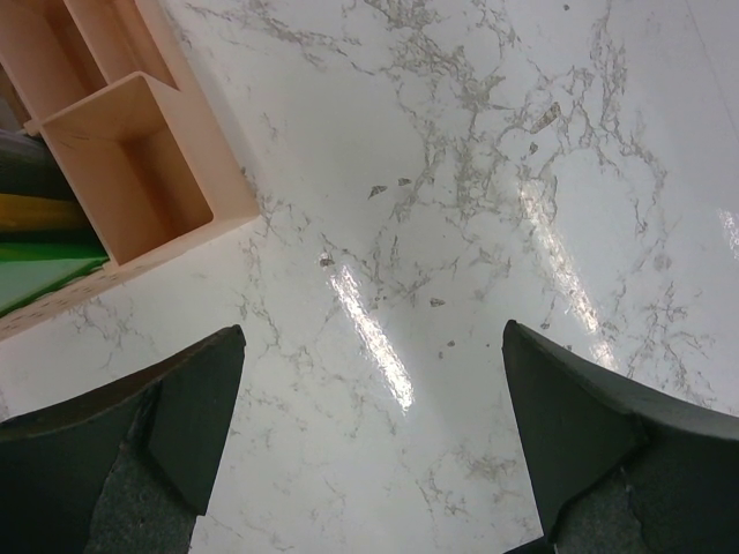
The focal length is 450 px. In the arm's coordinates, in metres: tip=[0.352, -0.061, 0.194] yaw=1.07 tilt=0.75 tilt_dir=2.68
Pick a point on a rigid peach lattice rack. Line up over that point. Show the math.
Rigid peach lattice rack: at (128, 149)
Where the gripper would land: (385, 271)
Offset right in the image ≈ -0.174 m
Offset up in the image ≈ 0.087 m
Image right, in the arm's axes = (cos(yaw), sin(yaw)) = (cos(1.07), sin(1.07)) = (0.480, 0.877)
Image up, in the arm's axes = (-sin(yaw), cos(yaw)) = (-0.877, 0.480)
Move = offset right × image right + offset up × image up = -0.174 × (0.480, 0.877) + 0.087 × (-0.877, 0.480) = (-0.160, -0.111) m
Target = tip + move = (0.352, -0.061) + (-0.160, -0.111) = (0.192, -0.172) m
Distance to move = √((-0.160)² + (-0.111)²) = 0.195 m
Already lined up (within 0.02 m)? 0.195 ≥ 0.02, so no
